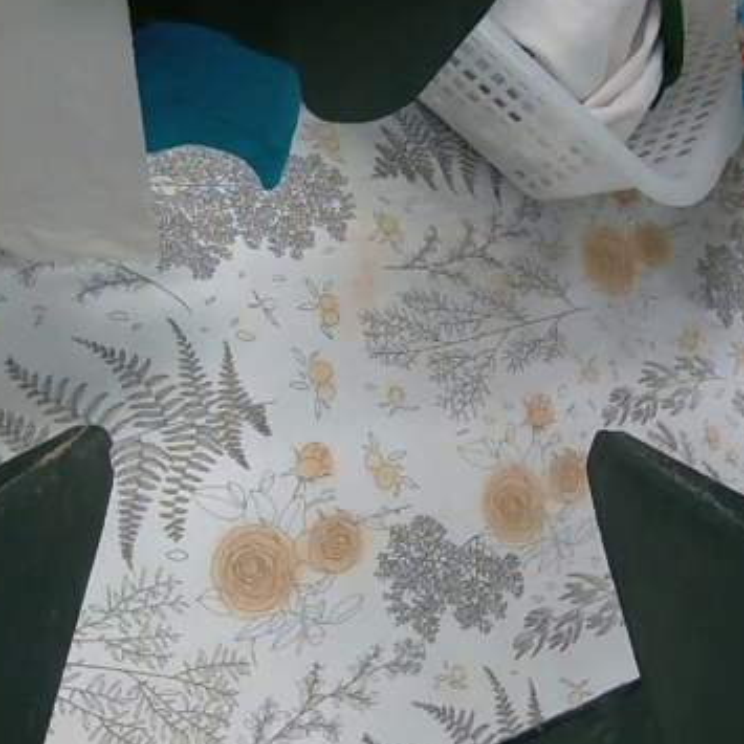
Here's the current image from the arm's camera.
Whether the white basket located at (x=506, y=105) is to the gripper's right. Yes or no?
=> yes
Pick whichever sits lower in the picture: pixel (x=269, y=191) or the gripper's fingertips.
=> the gripper's fingertips
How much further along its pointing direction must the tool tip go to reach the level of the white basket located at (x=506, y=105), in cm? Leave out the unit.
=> 27.6
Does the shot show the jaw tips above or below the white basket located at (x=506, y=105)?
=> below
